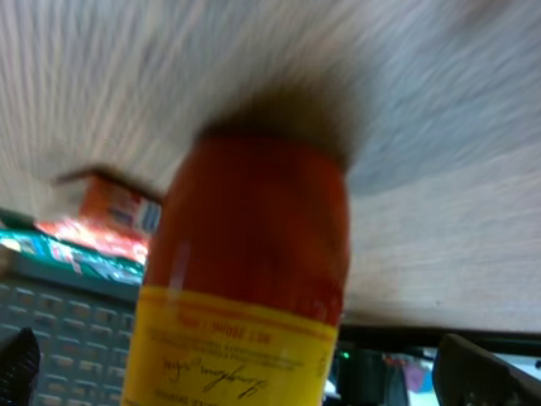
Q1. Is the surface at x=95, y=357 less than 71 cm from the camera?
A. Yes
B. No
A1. A.

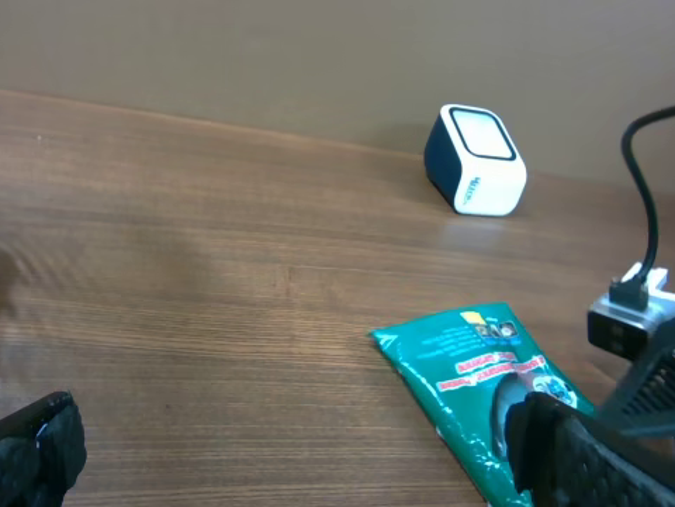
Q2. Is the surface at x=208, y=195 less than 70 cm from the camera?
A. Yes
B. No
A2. A.

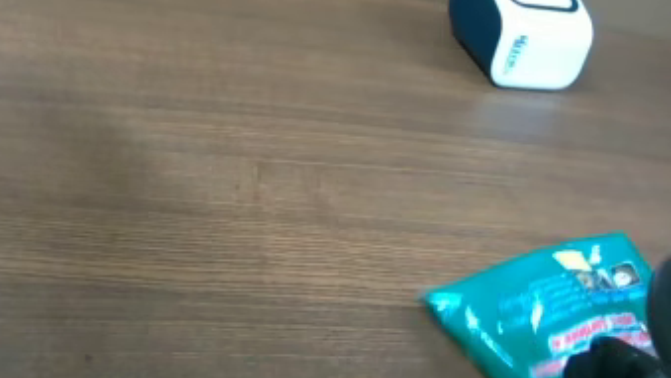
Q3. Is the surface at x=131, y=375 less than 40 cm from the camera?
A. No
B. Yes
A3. B.

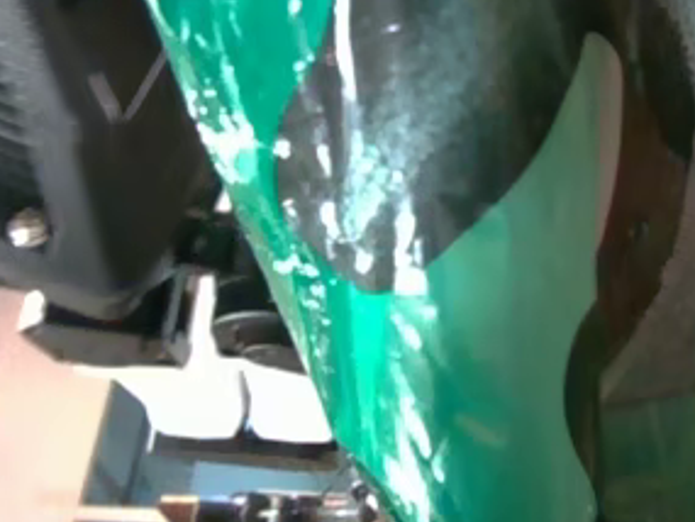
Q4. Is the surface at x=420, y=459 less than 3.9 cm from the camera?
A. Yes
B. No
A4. B.

